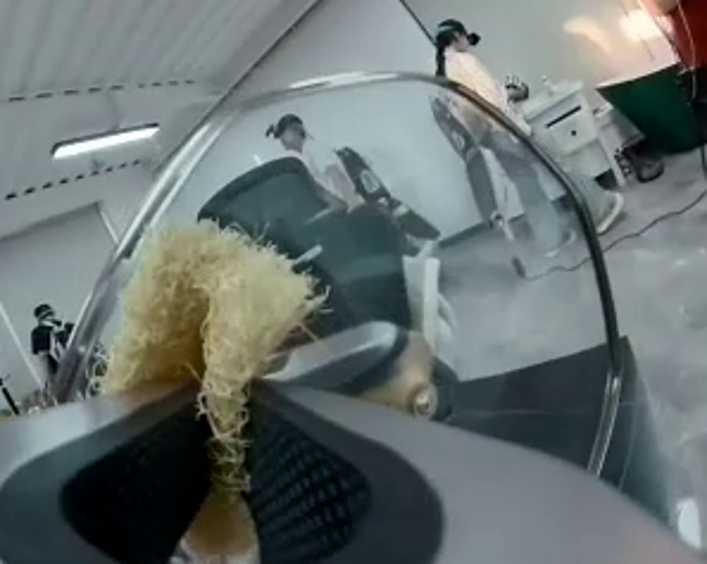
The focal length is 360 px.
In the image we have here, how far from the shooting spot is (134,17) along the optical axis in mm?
1791

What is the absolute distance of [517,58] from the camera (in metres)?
2.828

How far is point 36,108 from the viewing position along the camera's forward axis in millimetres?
1820

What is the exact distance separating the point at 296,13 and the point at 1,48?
2735 millimetres

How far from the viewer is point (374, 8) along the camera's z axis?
2879 millimetres

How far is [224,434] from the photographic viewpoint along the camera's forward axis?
0.339 ft

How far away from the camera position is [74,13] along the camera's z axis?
136.7cm

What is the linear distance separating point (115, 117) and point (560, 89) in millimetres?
4066

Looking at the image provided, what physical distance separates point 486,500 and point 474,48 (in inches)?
144.44

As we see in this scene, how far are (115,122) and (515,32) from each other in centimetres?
398.9

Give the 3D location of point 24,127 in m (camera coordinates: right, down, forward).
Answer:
(-2.722, -1.236, 1.986)

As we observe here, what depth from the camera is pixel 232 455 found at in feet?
0.347

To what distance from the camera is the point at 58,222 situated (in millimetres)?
3510

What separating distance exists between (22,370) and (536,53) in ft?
19.977

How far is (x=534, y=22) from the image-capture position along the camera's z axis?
104.02 inches

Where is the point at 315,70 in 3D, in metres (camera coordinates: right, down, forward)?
(-0.290, -2.168, 3.321)

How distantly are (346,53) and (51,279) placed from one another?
4.336 metres

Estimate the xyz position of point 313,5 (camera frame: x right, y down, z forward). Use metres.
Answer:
(-0.237, -2.740, 2.972)
